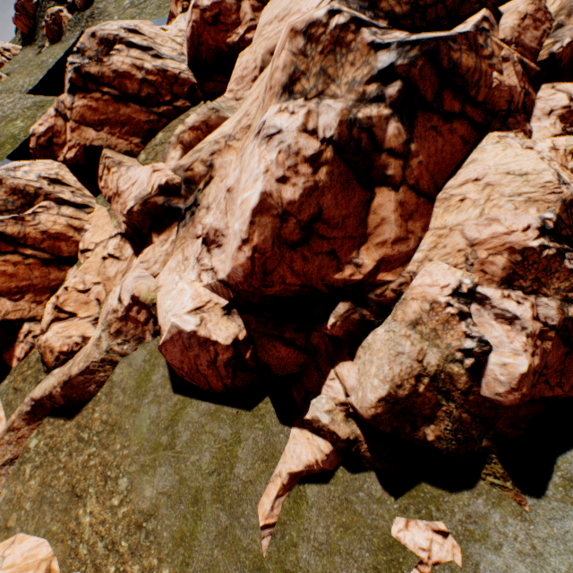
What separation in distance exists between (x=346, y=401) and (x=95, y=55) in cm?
3561

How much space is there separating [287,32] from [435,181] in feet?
26.6

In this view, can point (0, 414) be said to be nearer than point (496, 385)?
No

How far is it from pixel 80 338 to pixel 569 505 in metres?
22.1

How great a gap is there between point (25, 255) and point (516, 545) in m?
29.1

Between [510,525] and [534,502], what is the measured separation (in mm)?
845

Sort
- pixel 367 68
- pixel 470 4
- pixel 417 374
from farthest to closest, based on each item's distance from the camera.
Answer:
1. pixel 470 4
2. pixel 367 68
3. pixel 417 374

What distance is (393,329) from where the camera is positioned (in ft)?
29.8

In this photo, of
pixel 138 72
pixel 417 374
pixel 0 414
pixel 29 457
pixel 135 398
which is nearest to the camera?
pixel 417 374

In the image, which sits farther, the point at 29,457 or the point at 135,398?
the point at 29,457

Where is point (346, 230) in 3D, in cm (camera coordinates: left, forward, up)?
(-205, 985, 192)

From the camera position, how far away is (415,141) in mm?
9328

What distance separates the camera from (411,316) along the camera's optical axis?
8672 mm

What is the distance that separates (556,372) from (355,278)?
5788 millimetres

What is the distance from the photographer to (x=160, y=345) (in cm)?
1276

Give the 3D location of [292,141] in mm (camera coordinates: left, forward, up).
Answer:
(-194, 9531, 4810)

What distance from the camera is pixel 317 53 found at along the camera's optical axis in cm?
1013

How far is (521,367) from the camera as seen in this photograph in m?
6.93

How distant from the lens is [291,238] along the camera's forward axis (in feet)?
30.8

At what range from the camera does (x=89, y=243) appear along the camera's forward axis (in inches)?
845

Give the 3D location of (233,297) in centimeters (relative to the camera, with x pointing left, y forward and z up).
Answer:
(226, 1213, -47)

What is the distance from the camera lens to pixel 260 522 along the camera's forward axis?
9484mm

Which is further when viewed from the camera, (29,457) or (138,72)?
(138,72)
